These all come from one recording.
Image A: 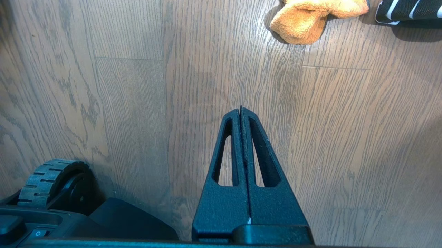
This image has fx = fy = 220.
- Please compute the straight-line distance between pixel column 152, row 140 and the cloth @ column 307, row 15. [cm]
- 35.2 centimeters
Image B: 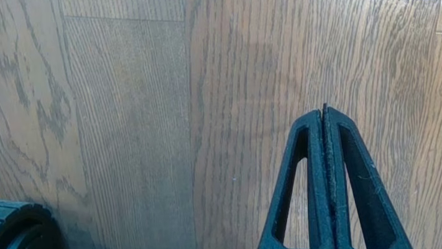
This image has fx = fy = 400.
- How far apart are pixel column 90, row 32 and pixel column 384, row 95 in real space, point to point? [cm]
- 30.7 centimeters
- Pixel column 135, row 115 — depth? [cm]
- 46.1 centimeters
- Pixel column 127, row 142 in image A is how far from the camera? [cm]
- 46.2 centimeters
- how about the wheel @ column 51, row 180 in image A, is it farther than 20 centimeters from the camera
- Yep
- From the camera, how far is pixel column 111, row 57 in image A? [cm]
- 40.2 centimeters
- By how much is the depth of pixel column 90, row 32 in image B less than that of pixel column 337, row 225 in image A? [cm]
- 8.1 centimeters
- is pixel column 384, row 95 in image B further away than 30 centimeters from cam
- Yep
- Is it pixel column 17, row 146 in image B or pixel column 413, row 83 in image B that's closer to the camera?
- Pixel column 413, row 83 in image B
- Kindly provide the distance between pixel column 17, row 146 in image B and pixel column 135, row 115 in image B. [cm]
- 15.1 centimeters
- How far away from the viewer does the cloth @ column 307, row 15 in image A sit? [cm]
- 30.2 centimeters
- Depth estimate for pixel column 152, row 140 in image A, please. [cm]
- 45.7 centimeters
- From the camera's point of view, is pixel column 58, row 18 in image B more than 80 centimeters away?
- Nope
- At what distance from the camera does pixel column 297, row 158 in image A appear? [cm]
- 45.5 centimeters
